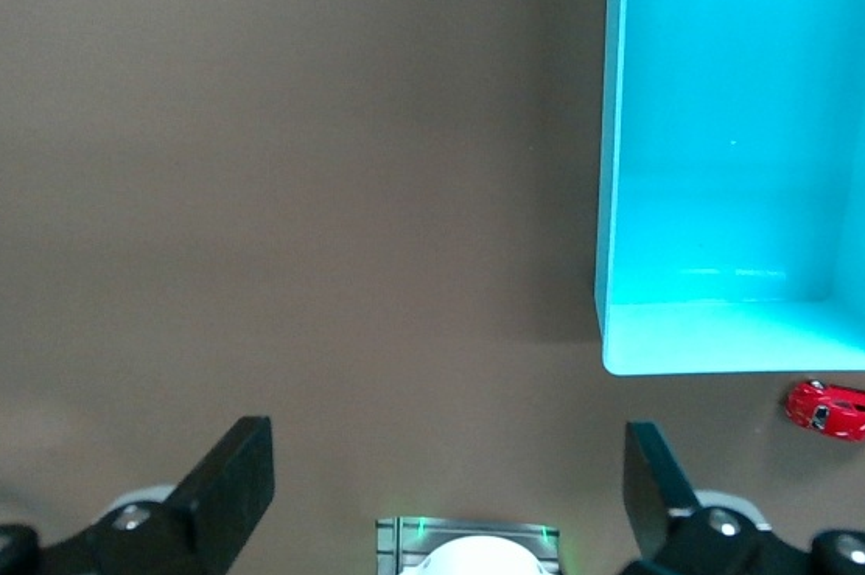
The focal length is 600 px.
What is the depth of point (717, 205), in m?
0.529
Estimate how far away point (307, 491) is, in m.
0.630
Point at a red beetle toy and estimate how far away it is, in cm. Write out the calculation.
Location: (840, 411)
Endpoints: (836, 437), (844, 387)
Size in the image = sqrt((844 - 836)^2 + (437 - 387)^2) = 51 px
Real size: about 4.8 cm
Depth = focal length * real size / size in the image = 600 * 4.8 / 51 = 56.5 cm
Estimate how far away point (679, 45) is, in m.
0.489
